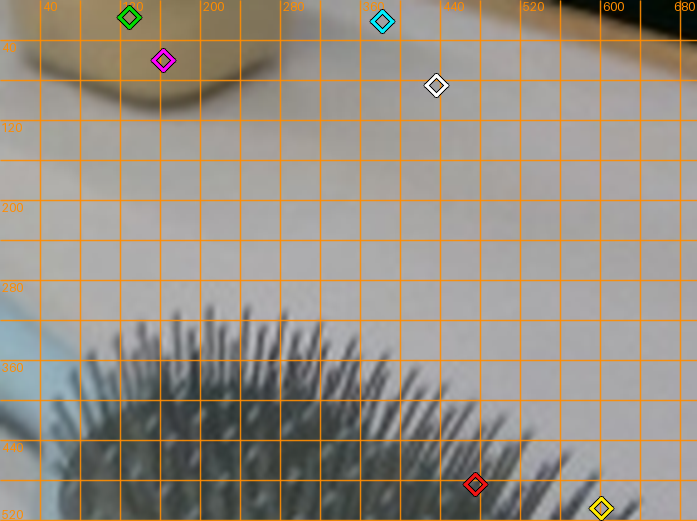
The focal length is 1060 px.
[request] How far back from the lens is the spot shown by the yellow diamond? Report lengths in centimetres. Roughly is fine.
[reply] 23 centimetres
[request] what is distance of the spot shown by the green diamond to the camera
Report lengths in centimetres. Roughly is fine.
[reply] 34 centimetres
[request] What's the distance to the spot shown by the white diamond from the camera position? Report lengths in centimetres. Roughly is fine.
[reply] 41 centimetres
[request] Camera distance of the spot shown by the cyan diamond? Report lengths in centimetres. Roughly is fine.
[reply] 47 centimetres
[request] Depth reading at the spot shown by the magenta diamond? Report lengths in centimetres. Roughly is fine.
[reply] 35 centimetres
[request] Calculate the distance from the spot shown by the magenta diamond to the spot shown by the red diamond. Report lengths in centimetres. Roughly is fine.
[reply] 22 centimetres
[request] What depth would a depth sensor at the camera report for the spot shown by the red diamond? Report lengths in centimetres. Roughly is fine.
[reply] 18 centimetres
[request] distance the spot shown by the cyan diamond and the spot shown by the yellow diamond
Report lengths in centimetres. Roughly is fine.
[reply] 29 centimetres
